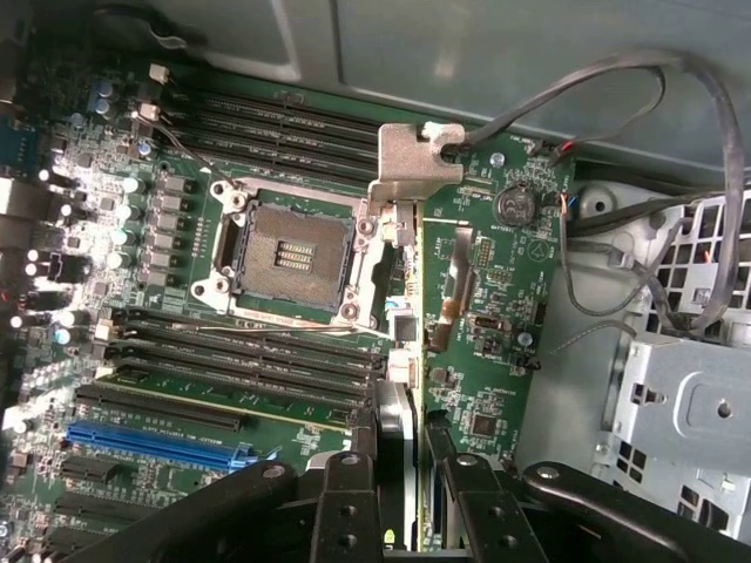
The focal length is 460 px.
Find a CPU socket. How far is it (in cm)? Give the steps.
Location: (286, 246)
Edges: (214, 241), (372, 271)
Size in the image = √((372 − 214)² + (271 − 241)²) = 161 px
True size ≈ 8.7 cm
Distance = focal length × true size / size in the image = 460 × 8.7 / 161 = 24.9 cm
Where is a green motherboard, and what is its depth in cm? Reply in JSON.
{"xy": [492, 292], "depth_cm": 25.7}
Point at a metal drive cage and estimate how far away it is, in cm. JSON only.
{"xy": [688, 399], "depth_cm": 17.8}
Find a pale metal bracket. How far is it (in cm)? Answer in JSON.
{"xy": [413, 161], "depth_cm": 12.8}
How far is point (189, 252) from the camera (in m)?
0.25
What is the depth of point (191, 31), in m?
0.22
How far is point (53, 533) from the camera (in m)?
0.25
